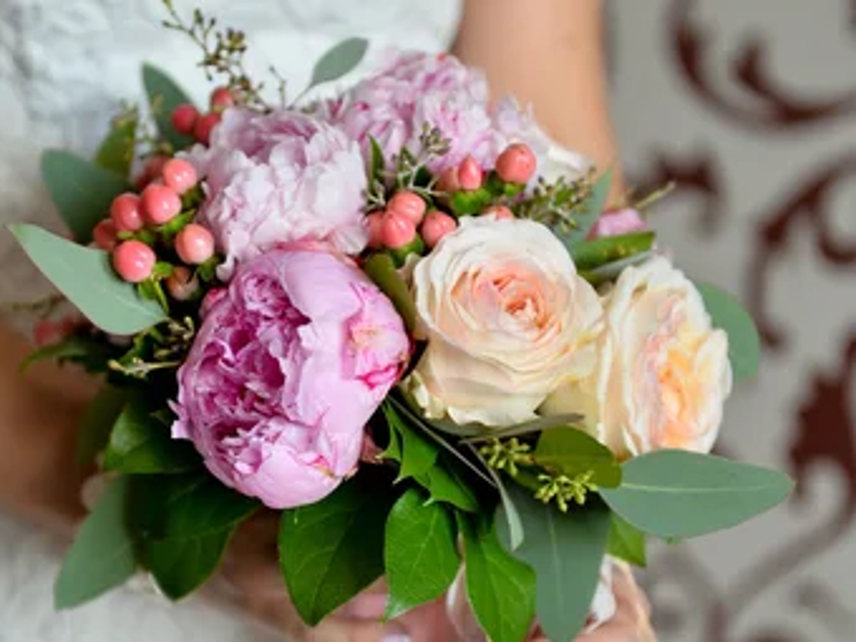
Planning a pinch grasp on the bridal bouquet: how wide is it (millimeters)? 272 mm
To grasp the cream rose at [499, 323], what opening width is needed (millimeters)? 72 mm
From this photo, how wide is the pink peony at [290, 376] (millimeters)? 86 mm
distance camera the cream rose at [499, 323]
[millimeters] 792 mm
